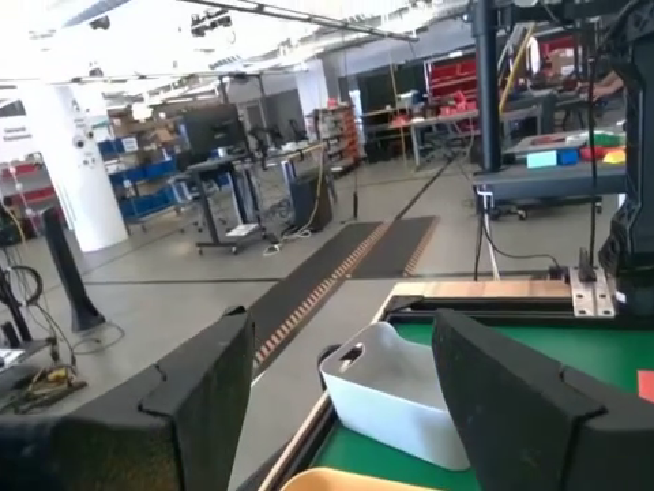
Query: How far does the camera sit from the surface at <254, 85>? Use a full sentence.
Result: The distance between the lens and the surface at <254, 85> is 572 centimeters.
Query: How far does the camera sit from the surface at <311, 441>? Use a full sentence.
Result: The distance between the lens and the surface at <311, 441> is 52 centimeters.
Query: How far does the camera sit from the surface at <436, 40>? Use a full sentence.
Result: The distance between the lens and the surface at <436, 40> is 583 centimeters.
Query: How far does the camera sit from the surface at <527, 192>? Use a full sentence.
Result: The distance between the lens and the surface at <527, 192> is 103 centimeters.
